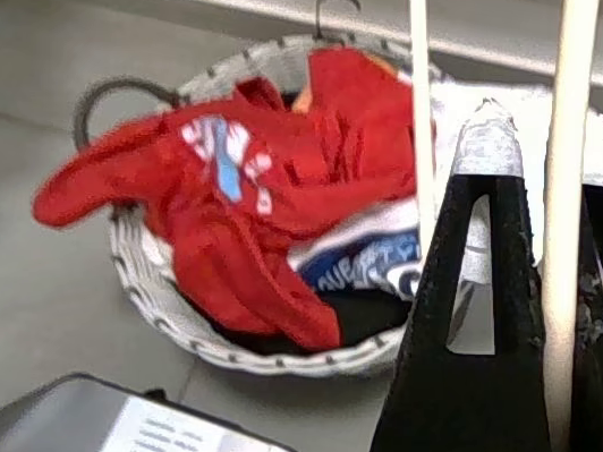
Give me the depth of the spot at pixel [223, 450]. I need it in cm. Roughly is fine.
approximately 72 centimeters
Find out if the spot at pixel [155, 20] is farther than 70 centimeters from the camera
yes
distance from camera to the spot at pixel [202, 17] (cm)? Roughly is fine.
approximately 119 centimeters
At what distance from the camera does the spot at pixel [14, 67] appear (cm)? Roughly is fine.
approximately 127 centimeters
